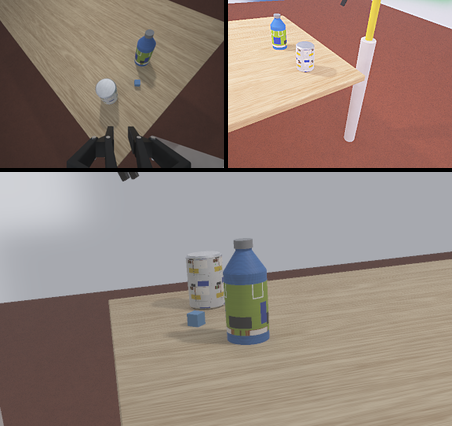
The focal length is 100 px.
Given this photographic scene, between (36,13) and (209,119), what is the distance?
1.91 meters

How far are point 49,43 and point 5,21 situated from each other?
0.49 metres

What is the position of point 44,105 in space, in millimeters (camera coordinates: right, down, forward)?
(-943, 294, 1389)

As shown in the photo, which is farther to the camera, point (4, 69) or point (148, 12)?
point (4, 69)

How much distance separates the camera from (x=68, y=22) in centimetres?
66.3

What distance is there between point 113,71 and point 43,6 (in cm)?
79.4

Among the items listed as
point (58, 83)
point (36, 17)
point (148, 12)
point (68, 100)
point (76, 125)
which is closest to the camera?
point (68, 100)

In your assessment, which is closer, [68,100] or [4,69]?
[68,100]

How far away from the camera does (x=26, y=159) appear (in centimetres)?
115.1

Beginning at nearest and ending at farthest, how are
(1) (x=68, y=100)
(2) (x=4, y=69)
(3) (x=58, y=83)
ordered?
(1) (x=68, y=100) → (3) (x=58, y=83) → (2) (x=4, y=69)

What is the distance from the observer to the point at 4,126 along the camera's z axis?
132.5cm

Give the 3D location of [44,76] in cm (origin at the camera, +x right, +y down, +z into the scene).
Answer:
(-35.1, -4.0, 51.8)

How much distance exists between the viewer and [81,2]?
0.73 m

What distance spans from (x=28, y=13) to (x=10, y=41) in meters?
1.89

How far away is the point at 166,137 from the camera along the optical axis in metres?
1.11

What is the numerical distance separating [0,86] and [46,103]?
0.92 meters

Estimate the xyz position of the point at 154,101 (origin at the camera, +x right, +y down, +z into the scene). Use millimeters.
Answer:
(173, 73, 416)

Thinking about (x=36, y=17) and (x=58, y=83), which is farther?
(x=36, y=17)

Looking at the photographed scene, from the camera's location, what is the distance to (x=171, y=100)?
411 millimetres

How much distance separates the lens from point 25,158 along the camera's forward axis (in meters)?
1.16

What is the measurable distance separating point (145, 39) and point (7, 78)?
2237 millimetres

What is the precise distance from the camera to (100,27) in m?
0.61

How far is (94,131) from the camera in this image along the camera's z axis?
0.39 meters
